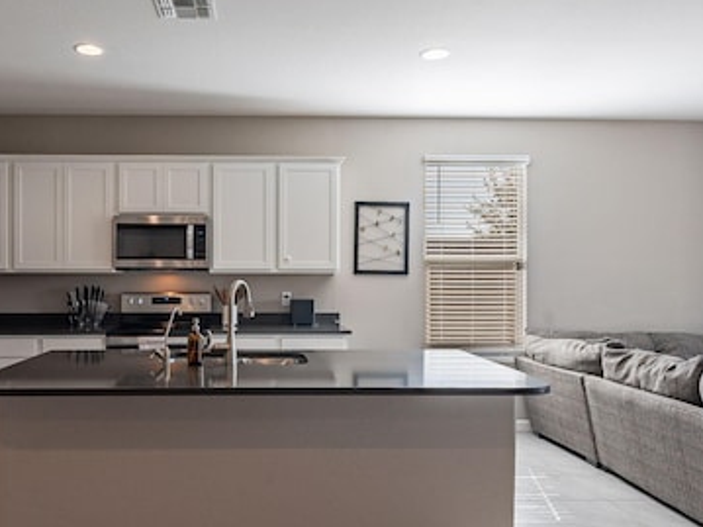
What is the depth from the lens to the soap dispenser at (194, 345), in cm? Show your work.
Edges: (196, 317), (194, 366)
Actual size parallel to the image plane ≈ 23.1 cm
Apparent size = √((196 − 194)² + (366 − 317)²) = 49 px
Focal length ≈ 660 px
Distance = focal length × actual size ÷ apparent size = 660 × 23.1 ÷ 49 = 311.1 cm
